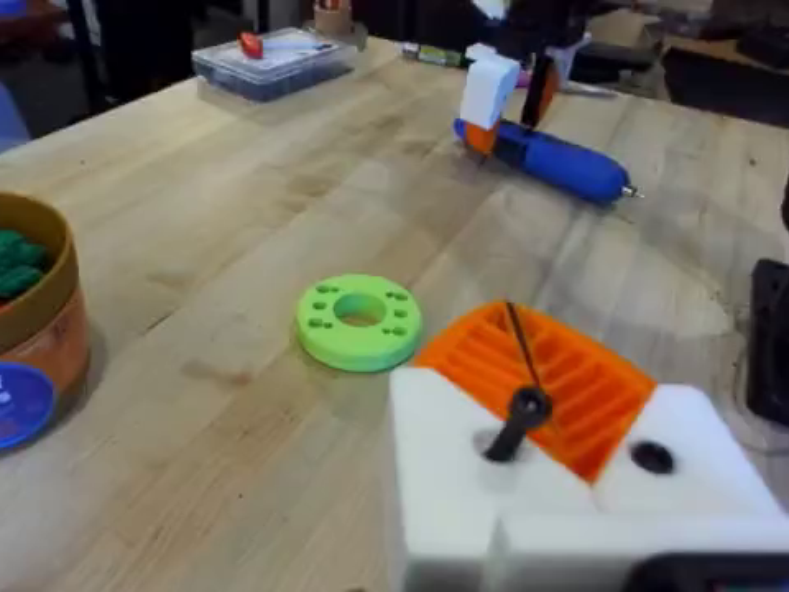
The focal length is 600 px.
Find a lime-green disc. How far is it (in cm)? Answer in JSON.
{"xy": [359, 319], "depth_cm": 43.7}
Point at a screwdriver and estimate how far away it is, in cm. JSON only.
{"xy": [571, 166], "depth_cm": 59.3}
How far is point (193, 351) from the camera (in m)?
0.41
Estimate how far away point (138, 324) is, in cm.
42.2
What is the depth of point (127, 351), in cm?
40.3
